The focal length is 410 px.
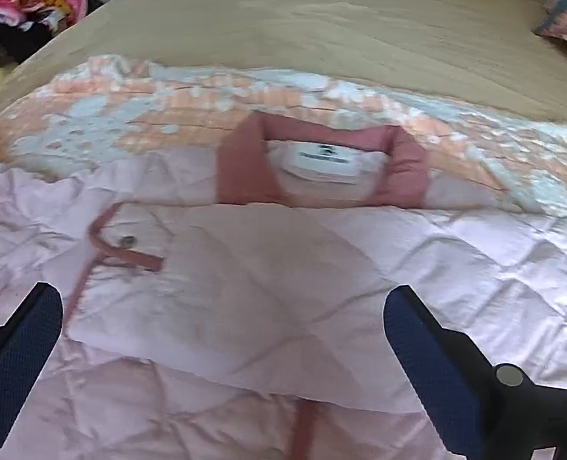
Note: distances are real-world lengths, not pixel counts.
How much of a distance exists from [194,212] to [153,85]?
1.114ft

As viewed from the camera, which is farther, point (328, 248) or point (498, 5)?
point (498, 5)

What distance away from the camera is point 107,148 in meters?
0.498

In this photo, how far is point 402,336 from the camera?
0.349 ft

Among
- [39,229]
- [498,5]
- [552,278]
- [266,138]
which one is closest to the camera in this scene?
[552,278]

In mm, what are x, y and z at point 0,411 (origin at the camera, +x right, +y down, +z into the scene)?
(-59, 43, 66)

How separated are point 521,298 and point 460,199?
14.3 centimetres

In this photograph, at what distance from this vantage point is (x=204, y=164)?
0.426 metres

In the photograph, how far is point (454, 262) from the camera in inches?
12.11

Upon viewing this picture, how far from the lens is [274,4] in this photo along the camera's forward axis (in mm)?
956

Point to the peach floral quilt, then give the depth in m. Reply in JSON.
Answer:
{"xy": [556, 167], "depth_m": 0.477}

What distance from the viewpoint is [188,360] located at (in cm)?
26.1

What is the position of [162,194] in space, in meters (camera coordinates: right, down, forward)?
(-0.123, -0.035, 0.397)

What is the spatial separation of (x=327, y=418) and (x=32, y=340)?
0.222 meters

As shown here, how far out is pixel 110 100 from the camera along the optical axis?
0.580 metres

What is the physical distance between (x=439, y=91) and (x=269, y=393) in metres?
0.567

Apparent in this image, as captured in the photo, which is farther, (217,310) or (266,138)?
(266,138)

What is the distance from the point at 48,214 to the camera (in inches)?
14.40

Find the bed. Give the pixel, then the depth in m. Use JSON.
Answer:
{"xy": [358, 23], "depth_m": 0.856}
